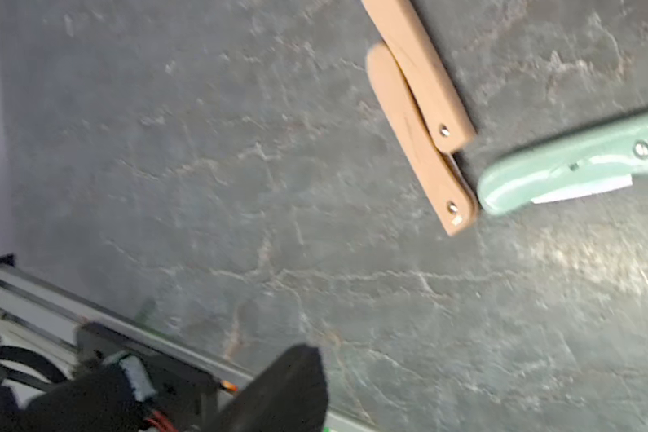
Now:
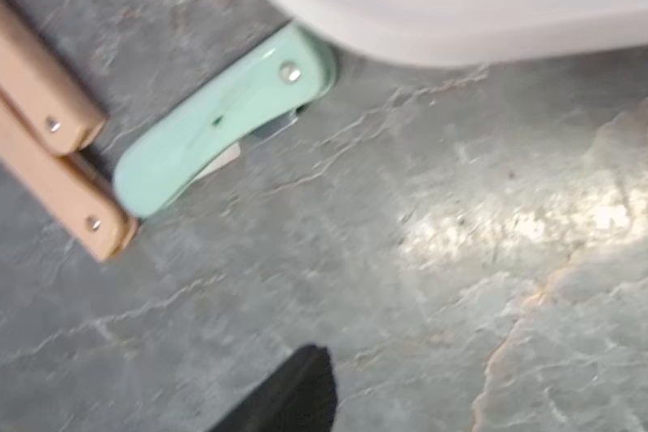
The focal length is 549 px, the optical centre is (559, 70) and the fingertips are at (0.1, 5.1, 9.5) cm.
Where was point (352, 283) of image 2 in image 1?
[636, 315]
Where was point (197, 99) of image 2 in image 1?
[560, 145]
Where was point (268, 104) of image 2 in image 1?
[617, 166]
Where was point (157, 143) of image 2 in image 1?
[521, 167]
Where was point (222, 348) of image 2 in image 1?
[512, 327]
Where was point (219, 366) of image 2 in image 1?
[506, 340]
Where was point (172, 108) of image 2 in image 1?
[534, 144]
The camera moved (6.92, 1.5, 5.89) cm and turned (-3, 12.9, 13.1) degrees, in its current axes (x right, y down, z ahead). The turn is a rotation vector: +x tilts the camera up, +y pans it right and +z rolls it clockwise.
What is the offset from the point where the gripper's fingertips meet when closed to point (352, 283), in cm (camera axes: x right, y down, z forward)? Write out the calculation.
Match in image 1: (636, 315)
Lens distortion: small
Without the rotation = (636, 315) rotated by (3, -12.9, -13.1) degrees = (561, 269)
Shift in x = 561 - 352 = 209 px
Pixels from centre = 561 - 559 = 2 px
Depth = (focal length * move right - pixels from centre * move ahead) / shift = (549 * 6.92 - 2 * 5.89) / 209 = (3799.08 - 11.78) / 209 = 3787.3 / 209 = 18.1 cm
Right of the camera ~ -6.8 cm
Down from the camera ~ 6.6 cm
Offset = (right, down, depth) - fingertips = (-6.8, 6.6, 18.1) - (0.1, 5.1, 9.5) = (-6.9, 1.5, 8.6) cm
If I closed now, would that point be between the fingertips? no
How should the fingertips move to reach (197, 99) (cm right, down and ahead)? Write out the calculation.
Match in image 1: (560, 145)
Lens distortion: small
Without the rotation = (560, 145) rotated by (3, -12.9, -13.1) degrees = (450, 129)
Shift in x = 450 - 197 = 253 px
Pixels from centre = 450 - 559 = -109 px
Depth = (focal length * move right - pixels from centre * move ahead) / shift = (549 * 6.92 - (-109) * 5.89) / 253 = (3799.08 - (-642.01)) / 253 = 4441.09 / 253 = 17.6 cm
Right of the camera = (x - centre x) * depth / focal length = (197 - 559) * 17.6 / 549 = -11.6 cm
Down from the camera = (y - centre y) * depth / focal length = (99 - 70) * 17.6 / 549 = 0.9 cm
Offset = (right, down, depth) - fingertips = (-11.6, 0.9, 17.6) - (0.1, 5.1, 9.5) = (-11.7, -4.2, 8.1) cm
If I closed now, would that point be between the fingertips? no
